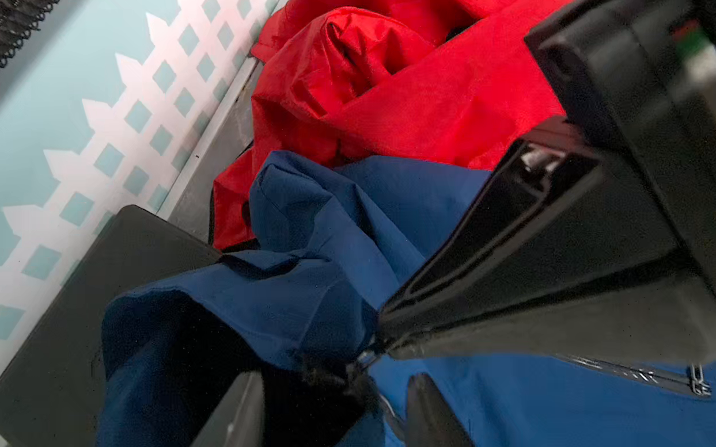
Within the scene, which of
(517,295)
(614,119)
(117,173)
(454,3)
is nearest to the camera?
(614,119)

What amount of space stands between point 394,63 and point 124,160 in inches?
13.44

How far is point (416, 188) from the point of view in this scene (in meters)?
0.345

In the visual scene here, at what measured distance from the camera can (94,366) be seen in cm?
37.3

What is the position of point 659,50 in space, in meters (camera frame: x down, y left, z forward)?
(-0.032, -0.059, 0.077)

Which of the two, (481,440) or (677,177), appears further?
(481,440)

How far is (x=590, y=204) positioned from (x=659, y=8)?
39 millimetres

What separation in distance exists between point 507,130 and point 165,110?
1.359 feet

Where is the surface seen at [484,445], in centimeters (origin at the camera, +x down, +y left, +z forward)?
(17.3, -10.4, 35.7)

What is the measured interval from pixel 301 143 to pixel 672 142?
0.329 metres

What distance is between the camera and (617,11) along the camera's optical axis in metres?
0.079

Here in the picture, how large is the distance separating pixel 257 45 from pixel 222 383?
1.750 ft

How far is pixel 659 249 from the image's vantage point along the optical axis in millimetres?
90

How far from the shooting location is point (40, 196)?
0.366 m

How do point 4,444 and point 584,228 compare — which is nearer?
point 584,228

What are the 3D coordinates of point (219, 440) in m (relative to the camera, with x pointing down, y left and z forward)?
(0.037, 0.026, 0.075)

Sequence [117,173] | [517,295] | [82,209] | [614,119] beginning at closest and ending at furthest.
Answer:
[614,119] < [517,295] < [82,209] < [117,173]

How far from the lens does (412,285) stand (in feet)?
0.441

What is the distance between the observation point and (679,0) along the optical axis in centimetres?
7.5

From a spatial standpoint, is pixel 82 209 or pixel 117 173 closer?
pixel 82 209

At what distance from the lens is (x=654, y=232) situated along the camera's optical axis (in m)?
0.089

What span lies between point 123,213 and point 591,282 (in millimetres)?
480

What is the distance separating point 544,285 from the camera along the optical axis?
103 millimetres
